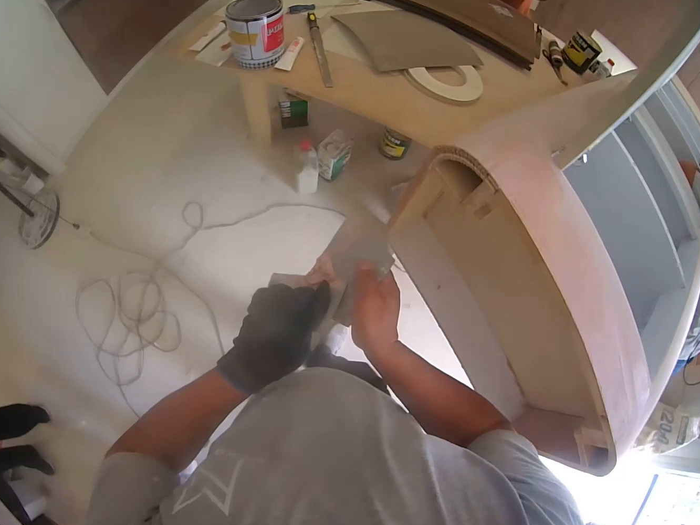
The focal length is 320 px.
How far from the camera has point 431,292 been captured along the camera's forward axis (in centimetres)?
69.6

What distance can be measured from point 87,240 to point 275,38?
142.3 cm

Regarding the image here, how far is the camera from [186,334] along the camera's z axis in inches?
50.82

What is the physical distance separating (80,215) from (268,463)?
181.0 cm

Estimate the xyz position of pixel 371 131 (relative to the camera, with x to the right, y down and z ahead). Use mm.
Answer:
(119, -657, 1528)

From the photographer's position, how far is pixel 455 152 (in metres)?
0.37

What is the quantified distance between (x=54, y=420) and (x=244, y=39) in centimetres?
195.8

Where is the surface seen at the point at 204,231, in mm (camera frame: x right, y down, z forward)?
(-685, -153, 1414)

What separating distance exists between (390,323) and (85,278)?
164.6 cm

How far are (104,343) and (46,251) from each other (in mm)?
733

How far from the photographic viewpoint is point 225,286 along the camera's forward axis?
1382 mm

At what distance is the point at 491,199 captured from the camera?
35.9cm

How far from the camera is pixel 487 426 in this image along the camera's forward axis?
367 mm

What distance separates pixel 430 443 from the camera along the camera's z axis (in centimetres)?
26.8

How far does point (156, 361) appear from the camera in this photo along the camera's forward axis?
1.23 meters

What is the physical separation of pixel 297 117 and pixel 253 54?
78.1 cm

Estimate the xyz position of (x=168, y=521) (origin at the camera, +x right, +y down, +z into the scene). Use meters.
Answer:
(-0.133, 0.202, 0.158)

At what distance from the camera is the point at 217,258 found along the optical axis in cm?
140.0
